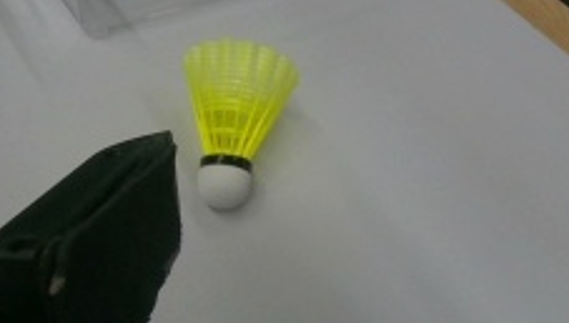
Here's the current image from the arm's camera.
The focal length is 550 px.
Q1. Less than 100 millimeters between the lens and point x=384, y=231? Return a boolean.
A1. false

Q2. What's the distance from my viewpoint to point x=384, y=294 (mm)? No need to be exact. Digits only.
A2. 276

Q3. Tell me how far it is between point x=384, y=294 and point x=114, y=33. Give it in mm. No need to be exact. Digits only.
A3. 230

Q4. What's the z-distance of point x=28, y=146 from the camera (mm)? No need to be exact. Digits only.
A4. 300

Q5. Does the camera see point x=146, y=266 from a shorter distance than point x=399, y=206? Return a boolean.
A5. true

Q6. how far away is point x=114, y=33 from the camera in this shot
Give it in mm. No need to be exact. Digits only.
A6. 356

